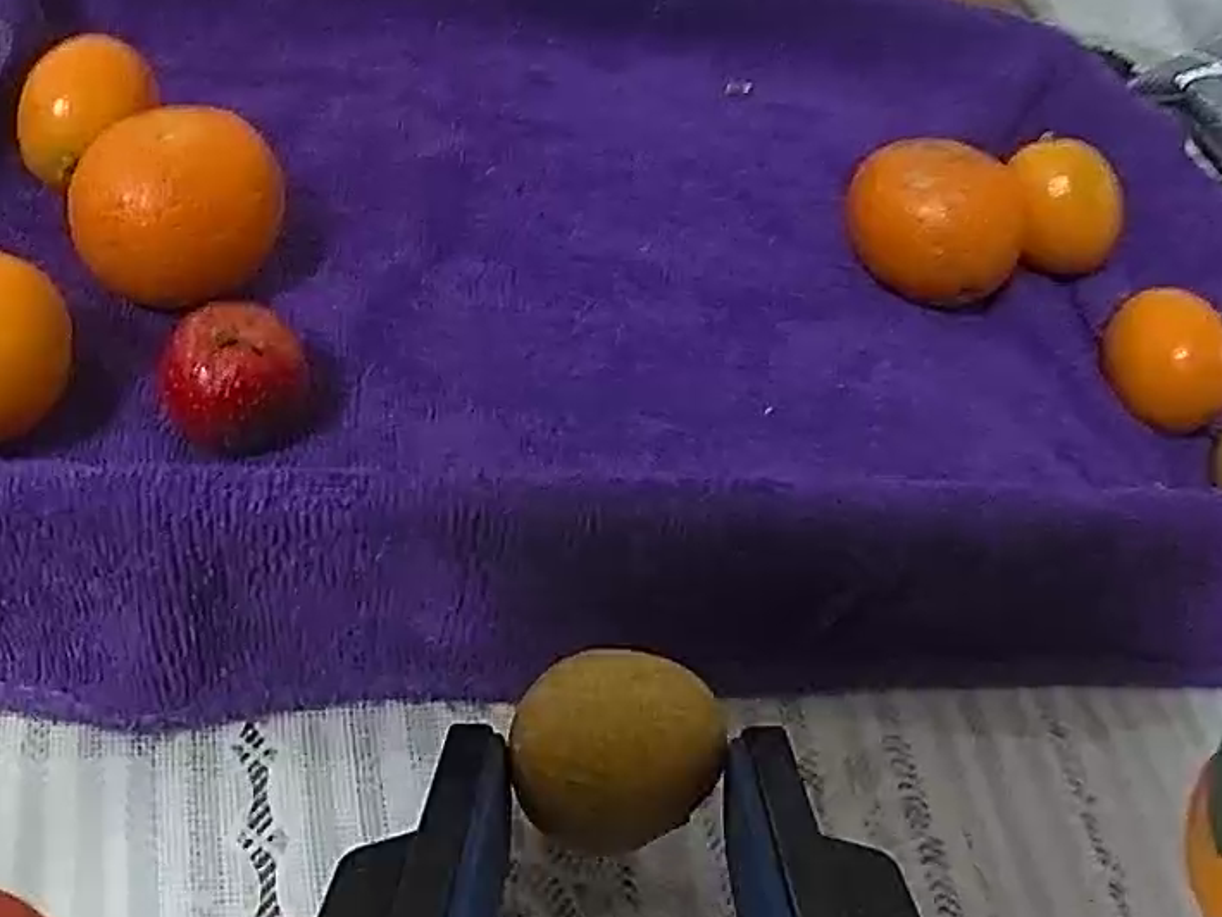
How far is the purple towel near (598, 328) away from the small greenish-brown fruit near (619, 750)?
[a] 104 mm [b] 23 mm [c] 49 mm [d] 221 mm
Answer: a
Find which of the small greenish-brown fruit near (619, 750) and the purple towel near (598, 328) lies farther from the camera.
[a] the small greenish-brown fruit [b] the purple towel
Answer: b
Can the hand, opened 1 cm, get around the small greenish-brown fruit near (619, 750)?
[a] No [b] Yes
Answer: a
